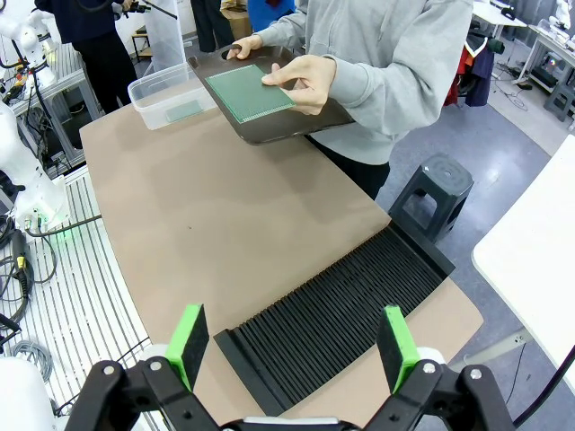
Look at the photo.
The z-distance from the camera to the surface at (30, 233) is 77.7 cm.
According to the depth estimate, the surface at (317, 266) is 67.3 cm from the camera.
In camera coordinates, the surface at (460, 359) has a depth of 131.4 cm.
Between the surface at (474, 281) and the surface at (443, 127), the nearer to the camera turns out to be the surface at (474, 281).
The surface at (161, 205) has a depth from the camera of 75.6 cm.
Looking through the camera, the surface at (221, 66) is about 73.6 cm away.
